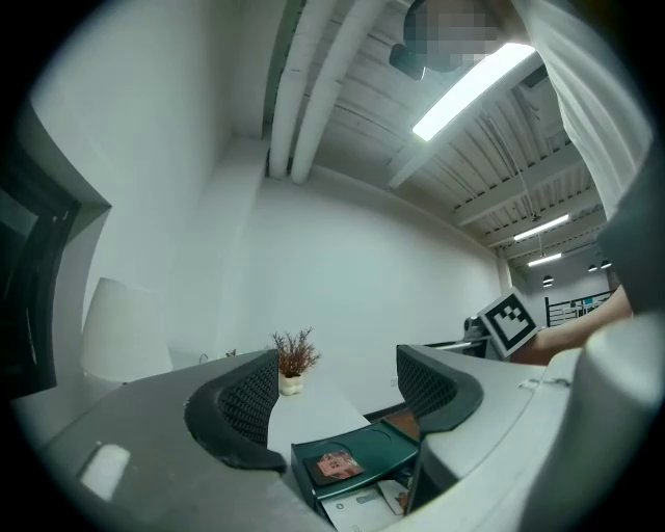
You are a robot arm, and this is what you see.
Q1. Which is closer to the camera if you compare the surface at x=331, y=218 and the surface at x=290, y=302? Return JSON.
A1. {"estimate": "surface at x=290, y=302"}

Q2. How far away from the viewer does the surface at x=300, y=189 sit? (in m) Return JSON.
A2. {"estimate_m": 1.45}

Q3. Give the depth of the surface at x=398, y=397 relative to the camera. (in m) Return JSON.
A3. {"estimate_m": 1.32}

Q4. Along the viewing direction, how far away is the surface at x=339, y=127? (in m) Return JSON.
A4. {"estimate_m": 1.30}

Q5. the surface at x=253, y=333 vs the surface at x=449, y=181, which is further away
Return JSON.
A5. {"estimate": "surface at x=449, y=181"}

